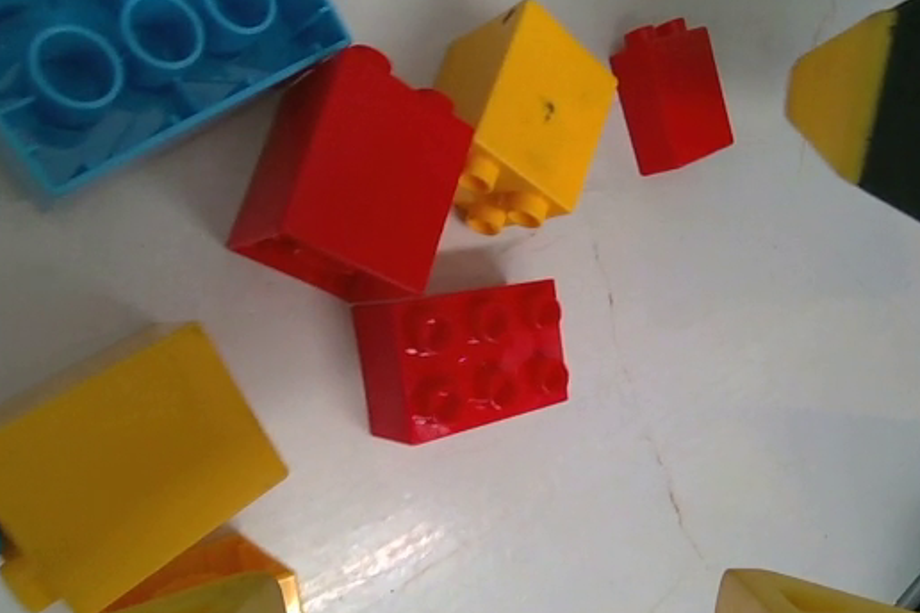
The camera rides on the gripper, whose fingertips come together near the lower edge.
[request] The blue lego at (88,52) is the target. How far do I shift sideways and vertically to align? Roughly is fine. Tell me briefly.
[reply] 7 centimetres to the left and 7 centimetres up.
[request] Shift the hand to face the yellow brick at (532,93): how much over and up or down? Roughly is fine. Tell me briefly.
[reply] Adjust 1 centimetre to the right and 6 centimetres up.
[request] Along the line the hand is pointing, how far ahead of the fingertips does the blue lego at (88,52) lie? Roughly is fine. Tell me briefly.
[reply] 5 centimetres forward.
[request] what is distance of the yellow brick at (532,93) to the camera
Roughly is fine. Tell me briefly.
[reply] The yellow brick at (532,93) sits about 16 centimetres away.
